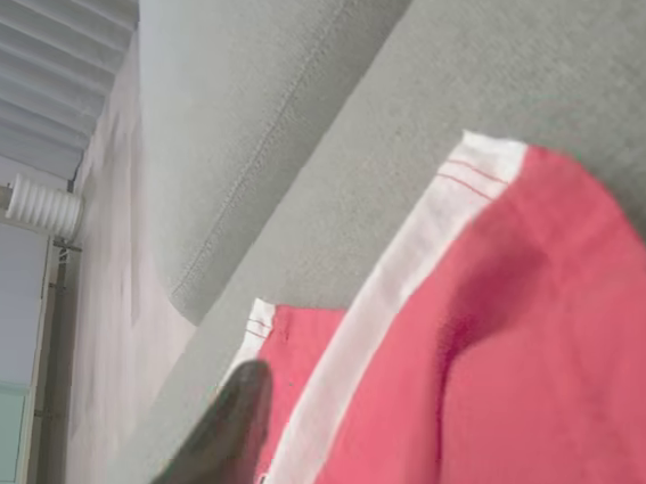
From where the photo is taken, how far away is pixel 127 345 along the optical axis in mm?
1938

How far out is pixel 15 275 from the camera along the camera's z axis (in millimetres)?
2782

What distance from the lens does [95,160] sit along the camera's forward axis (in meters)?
3.589

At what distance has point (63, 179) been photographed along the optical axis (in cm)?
412.8

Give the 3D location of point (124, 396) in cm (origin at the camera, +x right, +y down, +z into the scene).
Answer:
(-63.9, 50.1, 180.4)

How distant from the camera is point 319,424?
0.171m

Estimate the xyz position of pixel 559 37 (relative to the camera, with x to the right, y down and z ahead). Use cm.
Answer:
(7.1, -6.1, 17.4)

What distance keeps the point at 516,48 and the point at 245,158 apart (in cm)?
34.9

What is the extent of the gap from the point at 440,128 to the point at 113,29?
149.31 inches

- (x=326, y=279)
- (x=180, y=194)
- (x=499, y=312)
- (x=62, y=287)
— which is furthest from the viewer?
(x=62, y=287)

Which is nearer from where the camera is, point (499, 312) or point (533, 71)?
point (499, 312)

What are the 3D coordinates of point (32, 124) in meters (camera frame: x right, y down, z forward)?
(-1.847, -0.731, 3.861)

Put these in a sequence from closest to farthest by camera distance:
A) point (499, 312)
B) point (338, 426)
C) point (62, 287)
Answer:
point (499, 312) < point (338, 426) < point (62, 287)

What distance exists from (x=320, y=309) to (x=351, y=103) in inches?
4.43

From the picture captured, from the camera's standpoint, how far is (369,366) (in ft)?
0.524

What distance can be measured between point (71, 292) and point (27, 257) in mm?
268

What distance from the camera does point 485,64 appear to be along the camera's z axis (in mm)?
201

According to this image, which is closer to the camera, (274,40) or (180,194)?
(274,40)

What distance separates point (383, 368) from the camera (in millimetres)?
150

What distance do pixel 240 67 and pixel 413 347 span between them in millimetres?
428

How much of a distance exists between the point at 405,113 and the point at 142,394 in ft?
5.259

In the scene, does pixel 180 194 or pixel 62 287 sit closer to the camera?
pixel 180 194

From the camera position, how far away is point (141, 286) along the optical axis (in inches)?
77.78
